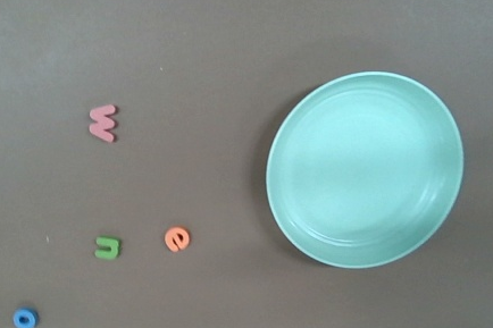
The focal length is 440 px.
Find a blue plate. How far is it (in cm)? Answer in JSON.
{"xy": [367, 159], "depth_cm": 45.5}
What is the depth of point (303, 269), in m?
0.495
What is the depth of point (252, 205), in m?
0.471
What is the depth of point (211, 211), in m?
0.471
